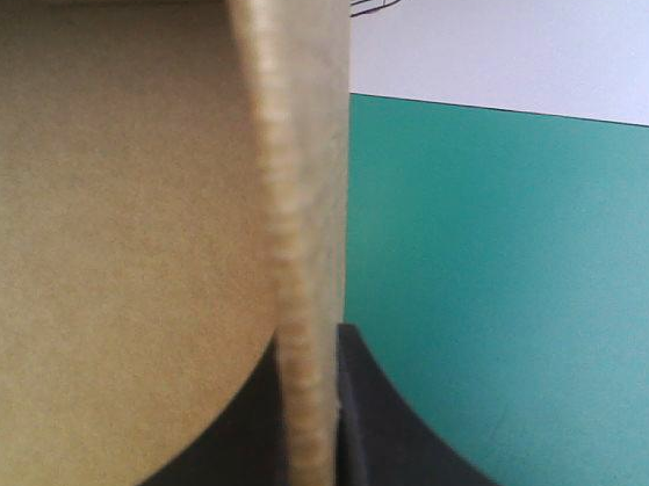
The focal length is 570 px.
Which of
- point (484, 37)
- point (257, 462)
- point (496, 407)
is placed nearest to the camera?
point (257, 462)

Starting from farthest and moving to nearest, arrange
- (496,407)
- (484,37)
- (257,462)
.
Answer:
(484,37)
(496,407)
(257,462)

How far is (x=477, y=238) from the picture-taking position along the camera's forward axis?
52.8cm

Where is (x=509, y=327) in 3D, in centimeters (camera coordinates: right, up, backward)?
(15.1, -6.9, -48.1)

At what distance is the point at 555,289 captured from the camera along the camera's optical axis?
1.579ft

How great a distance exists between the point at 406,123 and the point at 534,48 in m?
0.152

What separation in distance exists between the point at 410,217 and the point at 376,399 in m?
0.485

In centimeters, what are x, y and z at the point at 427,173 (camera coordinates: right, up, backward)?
(10.5, 7.1, -58.4)

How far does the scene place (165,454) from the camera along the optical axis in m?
0.203

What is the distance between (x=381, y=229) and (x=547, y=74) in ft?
0.755

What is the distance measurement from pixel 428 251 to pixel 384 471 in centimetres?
48.0

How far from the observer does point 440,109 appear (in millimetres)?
616

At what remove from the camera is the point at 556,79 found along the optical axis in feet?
1.888

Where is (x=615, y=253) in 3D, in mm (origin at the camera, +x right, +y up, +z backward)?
(236, -8, -476)

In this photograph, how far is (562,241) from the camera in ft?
1.632

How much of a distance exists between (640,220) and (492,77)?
21.8cm

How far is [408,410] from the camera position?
8.6 centimetres

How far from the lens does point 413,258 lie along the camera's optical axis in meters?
0.544

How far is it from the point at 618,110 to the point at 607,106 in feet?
0.036

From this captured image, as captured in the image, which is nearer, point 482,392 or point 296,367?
point 296,367

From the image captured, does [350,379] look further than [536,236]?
No

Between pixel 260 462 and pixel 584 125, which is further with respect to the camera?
pixel 584 125

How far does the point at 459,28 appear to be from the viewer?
660mm
